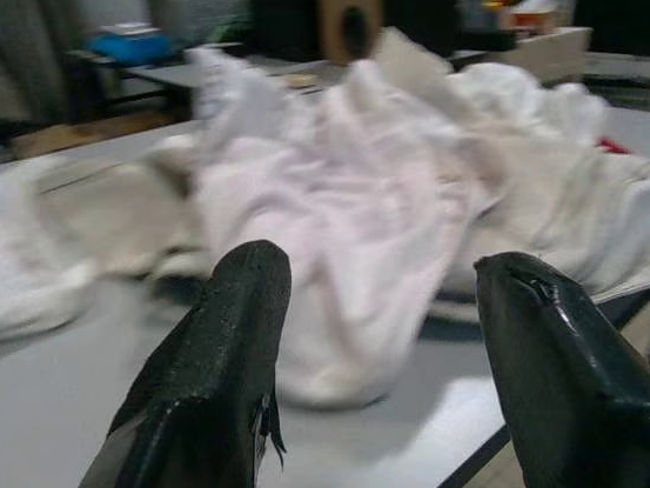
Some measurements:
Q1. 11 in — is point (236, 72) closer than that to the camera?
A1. no

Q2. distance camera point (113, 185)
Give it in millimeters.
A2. 391 mm

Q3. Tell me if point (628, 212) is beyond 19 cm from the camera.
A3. yes

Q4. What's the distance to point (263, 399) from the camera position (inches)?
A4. 3.2 in

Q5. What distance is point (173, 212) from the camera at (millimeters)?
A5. 394 mm

